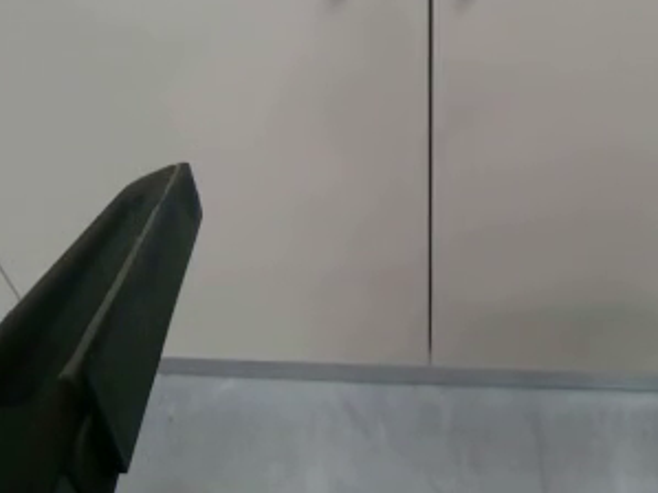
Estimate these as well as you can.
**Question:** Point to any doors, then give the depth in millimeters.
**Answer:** (634, 73), 460 mm

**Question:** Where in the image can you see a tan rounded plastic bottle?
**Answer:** No tan rounded plastic bottle in view

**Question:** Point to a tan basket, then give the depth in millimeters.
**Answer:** Not in frame

